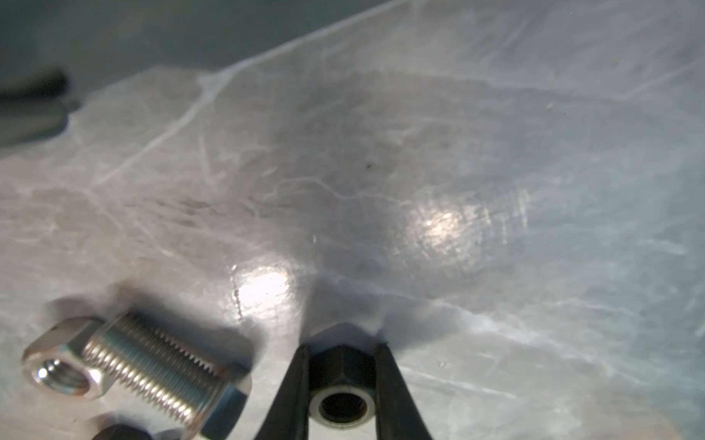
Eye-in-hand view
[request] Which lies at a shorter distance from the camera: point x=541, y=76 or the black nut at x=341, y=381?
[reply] point x=541, y=76
